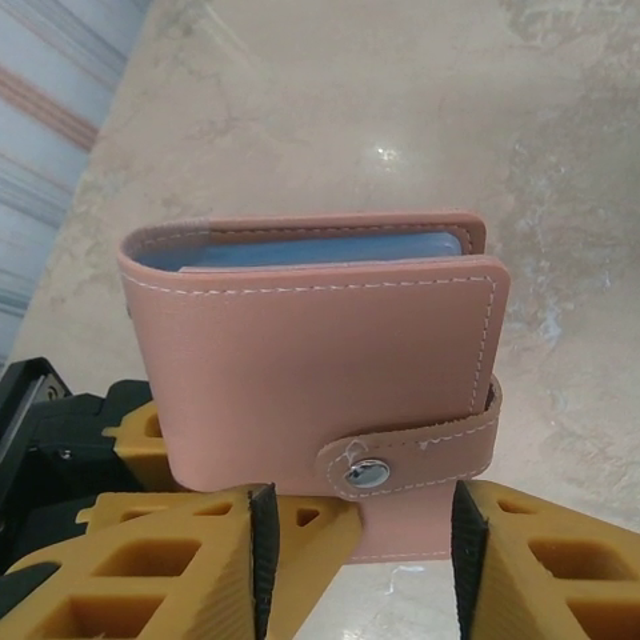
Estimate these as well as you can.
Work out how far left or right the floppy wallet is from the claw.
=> 7 millimetres left
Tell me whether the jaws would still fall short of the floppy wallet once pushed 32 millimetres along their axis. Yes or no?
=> no
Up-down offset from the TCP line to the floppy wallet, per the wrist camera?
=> 14 millimetres up
